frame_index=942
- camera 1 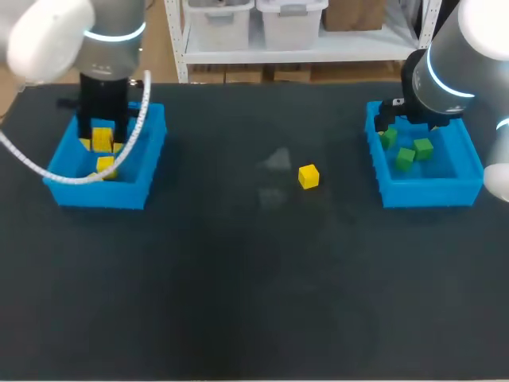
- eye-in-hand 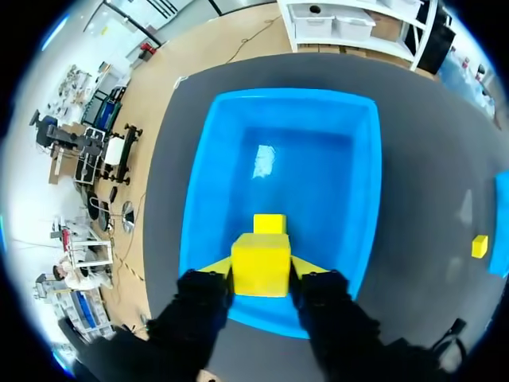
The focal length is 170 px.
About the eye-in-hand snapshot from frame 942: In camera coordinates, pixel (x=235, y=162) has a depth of 21.6 cm.
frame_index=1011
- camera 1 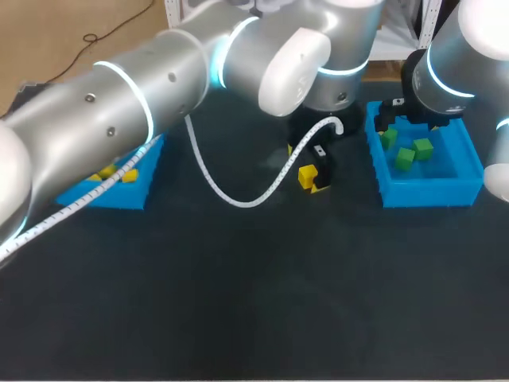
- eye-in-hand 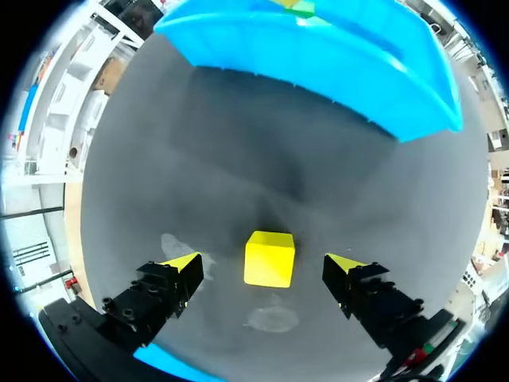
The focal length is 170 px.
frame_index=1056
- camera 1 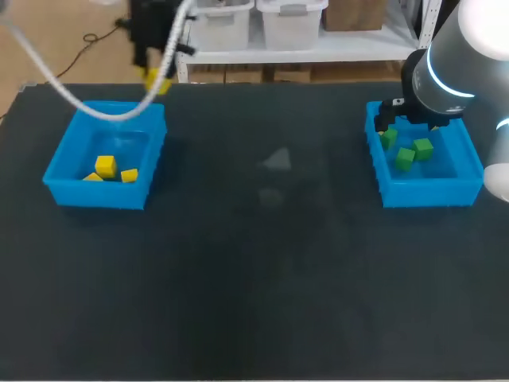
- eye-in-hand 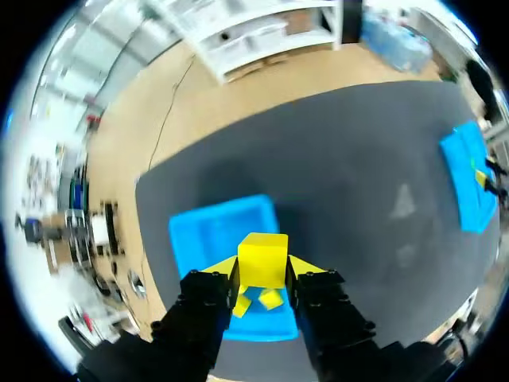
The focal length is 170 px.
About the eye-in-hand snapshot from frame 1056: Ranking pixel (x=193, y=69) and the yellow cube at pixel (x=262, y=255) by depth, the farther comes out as pixel (x=193, y=69).
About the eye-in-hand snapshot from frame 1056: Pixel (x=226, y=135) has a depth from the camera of 31.2 cm.
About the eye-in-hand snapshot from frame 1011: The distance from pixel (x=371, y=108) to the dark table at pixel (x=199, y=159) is 14.3 cm.
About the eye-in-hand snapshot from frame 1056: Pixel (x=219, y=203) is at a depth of 30.1 cm.
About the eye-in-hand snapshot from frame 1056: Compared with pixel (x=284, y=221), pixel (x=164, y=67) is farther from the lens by 119.3 cm.
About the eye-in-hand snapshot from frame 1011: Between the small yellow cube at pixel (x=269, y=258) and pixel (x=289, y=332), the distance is 11.5 cm.
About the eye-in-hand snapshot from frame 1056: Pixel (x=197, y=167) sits 32.0 cm from the camera.
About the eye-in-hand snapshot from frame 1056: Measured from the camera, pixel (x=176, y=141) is 124.0 cm away.
